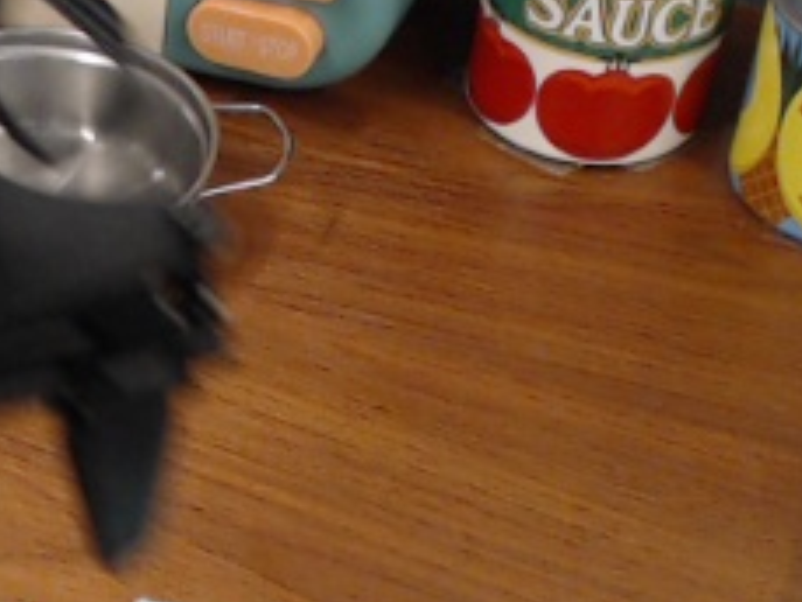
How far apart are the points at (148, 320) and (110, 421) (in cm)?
1.8
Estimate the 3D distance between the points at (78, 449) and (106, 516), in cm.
2.0
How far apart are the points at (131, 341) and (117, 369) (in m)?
0.006
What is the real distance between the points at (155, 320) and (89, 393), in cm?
1.6
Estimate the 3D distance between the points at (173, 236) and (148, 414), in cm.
3.0
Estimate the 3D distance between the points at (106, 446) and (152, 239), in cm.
3.6
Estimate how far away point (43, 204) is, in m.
0.34
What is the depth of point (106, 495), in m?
0.36
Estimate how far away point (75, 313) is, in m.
0.35
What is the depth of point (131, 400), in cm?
34.2
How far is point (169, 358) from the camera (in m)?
0.34
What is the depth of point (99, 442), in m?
0.35
